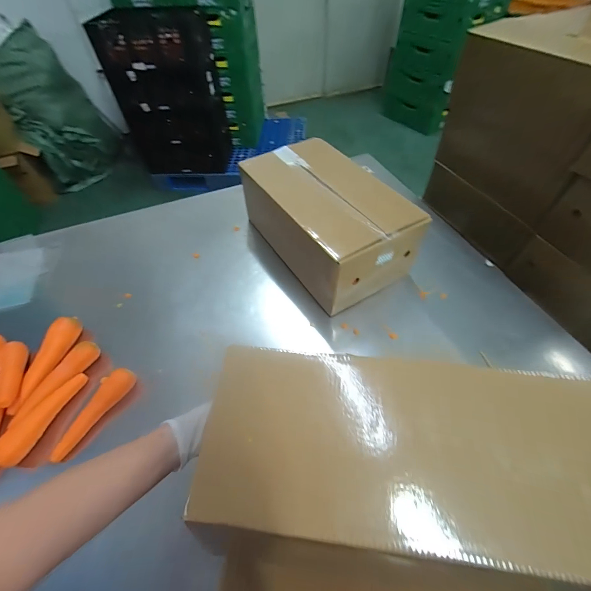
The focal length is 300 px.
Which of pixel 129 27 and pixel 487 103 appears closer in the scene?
pixel 487 103

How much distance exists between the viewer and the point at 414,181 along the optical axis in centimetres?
193.7

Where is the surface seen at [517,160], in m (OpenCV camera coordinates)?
(0.553, -0.337, 0.741)

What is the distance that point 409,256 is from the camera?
634mm

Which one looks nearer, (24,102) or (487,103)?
(487,103)

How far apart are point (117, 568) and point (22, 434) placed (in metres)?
0.282

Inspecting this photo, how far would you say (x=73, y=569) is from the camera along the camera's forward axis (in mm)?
394

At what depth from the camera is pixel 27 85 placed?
1871mm

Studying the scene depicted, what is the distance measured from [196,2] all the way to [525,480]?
243.8cm

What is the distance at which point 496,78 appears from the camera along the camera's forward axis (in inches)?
28.42

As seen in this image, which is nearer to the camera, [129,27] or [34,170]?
[129,27]

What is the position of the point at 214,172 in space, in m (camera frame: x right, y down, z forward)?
(-0.622, -0.941, 2.267)

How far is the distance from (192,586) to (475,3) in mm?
2951

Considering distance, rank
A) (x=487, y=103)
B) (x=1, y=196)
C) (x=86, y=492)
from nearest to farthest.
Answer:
(x=86, y=492), (x=487, y=103), (x=1, y=196)

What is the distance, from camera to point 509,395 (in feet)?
1.328

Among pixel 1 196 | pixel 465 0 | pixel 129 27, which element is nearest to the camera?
pixel 129 27

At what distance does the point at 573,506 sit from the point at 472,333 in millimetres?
351

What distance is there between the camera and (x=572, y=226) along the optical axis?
2.151 ft

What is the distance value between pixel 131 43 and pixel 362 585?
230.4 cm

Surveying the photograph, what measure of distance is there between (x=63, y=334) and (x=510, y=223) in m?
1.125

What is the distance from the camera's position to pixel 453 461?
0.446m

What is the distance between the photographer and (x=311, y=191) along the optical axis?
0.634 m

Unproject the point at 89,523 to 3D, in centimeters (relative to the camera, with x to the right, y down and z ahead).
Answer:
(-18.8, 20.8, 27.1)
